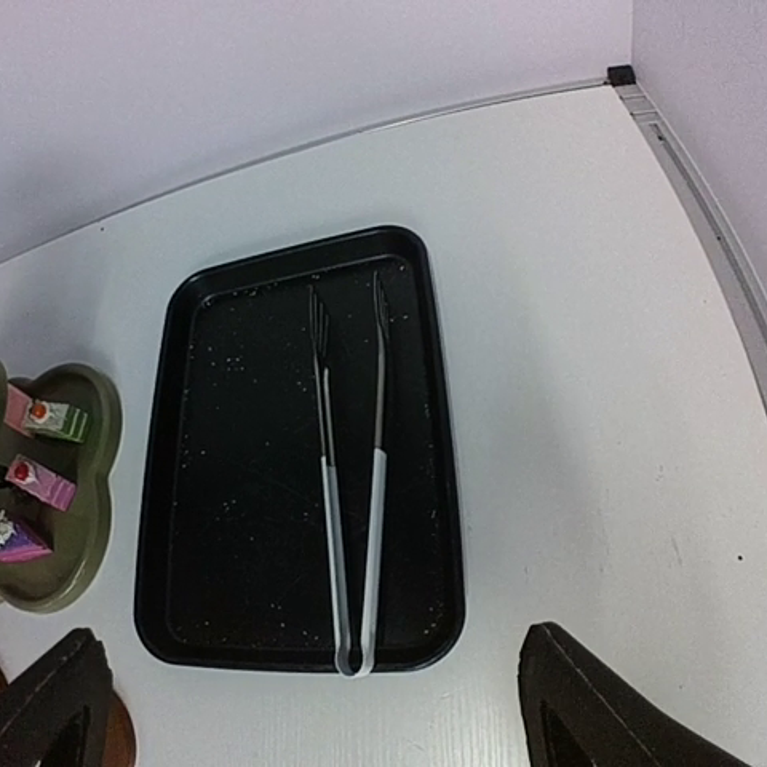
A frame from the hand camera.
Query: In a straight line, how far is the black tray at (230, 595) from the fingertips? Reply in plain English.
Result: The black tray at (230, 595) sits 12.3 inches from the gripper's fingertips.
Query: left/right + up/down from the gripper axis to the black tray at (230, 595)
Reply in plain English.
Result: The in-plane displacement from the gripper axis to the black tray at (230, 595) amounts to 2.4 inches to the left and 8.7 inches down.
